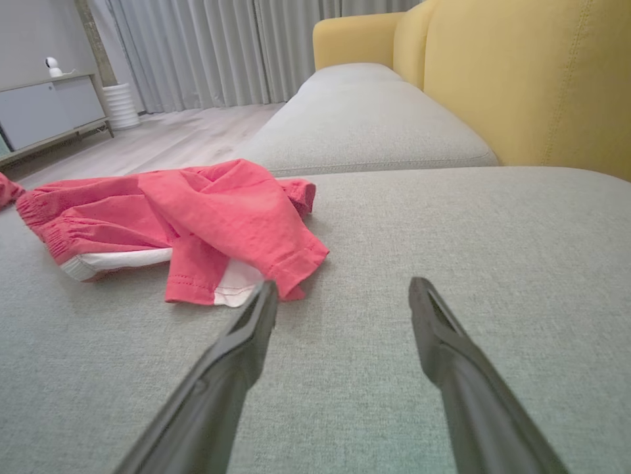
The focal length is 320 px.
(1) From this vantage point, how far off is pixel (x=405, y=70)?
Solution: 1.85 metres
(2) Depth reading at pixel (x=53, y=91)?
Solution: 2.32 metres
(3) pixel (x=242, y=122) further than 5 metres from cam
Write 1 for yes and 0 for no.
Solution: 0
(4) Is pixel (x=165, y=20) set back farther from the camera than pixel (x=211, y=141)? Write 1 for yes and 0 for no.
Solution: 1
